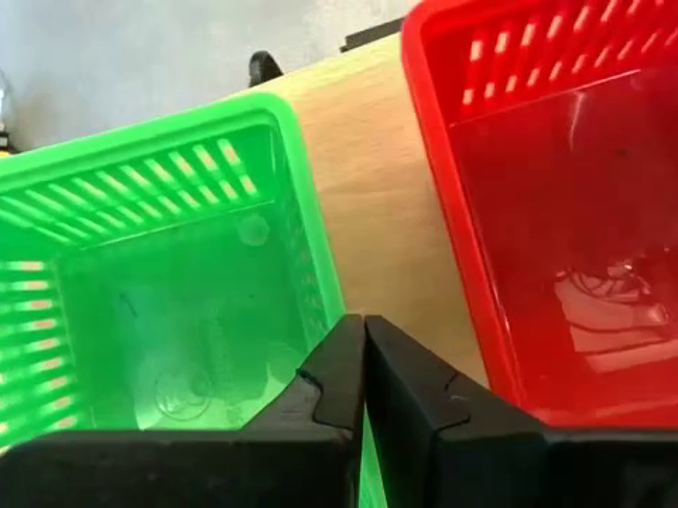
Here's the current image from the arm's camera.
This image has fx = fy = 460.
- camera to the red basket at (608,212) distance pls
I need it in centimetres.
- Roughly 16.7 cm from the viewpoint.
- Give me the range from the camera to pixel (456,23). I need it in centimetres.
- The depth is 12.9 cm.
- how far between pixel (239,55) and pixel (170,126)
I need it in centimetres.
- Approximately 123.3 cm.
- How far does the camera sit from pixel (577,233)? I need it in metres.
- Somewhere near 0.168 m.
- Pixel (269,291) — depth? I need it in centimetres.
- The camera is 17.6 cm from pixel (269,291).
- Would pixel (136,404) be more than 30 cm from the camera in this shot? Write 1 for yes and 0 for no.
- 0
